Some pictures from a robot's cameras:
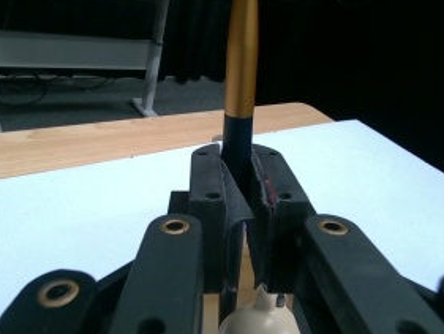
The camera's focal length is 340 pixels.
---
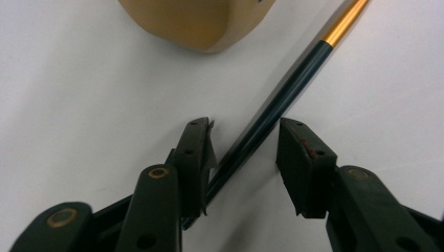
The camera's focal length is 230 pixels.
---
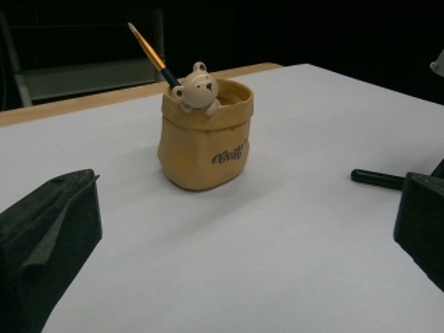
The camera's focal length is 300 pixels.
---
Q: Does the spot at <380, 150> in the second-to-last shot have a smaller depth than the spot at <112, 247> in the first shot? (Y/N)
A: Y
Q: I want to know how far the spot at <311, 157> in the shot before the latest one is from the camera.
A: 6.7 centimetres
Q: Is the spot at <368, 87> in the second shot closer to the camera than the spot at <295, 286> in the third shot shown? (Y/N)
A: Y
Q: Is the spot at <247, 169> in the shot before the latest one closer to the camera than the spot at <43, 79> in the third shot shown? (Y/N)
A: Y
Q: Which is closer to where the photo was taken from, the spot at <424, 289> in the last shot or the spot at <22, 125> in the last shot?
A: The spot at <424, 289> in the last shot
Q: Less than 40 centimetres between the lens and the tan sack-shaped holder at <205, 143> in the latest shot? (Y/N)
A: Y
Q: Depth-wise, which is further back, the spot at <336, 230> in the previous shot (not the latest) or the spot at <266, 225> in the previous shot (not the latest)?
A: The spot at <266, 225> in the previous shot (not the latest)
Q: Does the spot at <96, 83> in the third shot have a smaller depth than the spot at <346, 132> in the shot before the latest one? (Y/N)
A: N
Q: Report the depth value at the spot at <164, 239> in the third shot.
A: 21.7 centimetres
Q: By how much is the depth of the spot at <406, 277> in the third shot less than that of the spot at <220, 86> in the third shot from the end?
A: 231.8 centimetres
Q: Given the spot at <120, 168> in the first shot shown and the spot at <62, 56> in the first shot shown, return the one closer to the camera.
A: The spot at <120, 168> in the first shot shown
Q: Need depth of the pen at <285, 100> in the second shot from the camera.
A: 10.3 centimetres
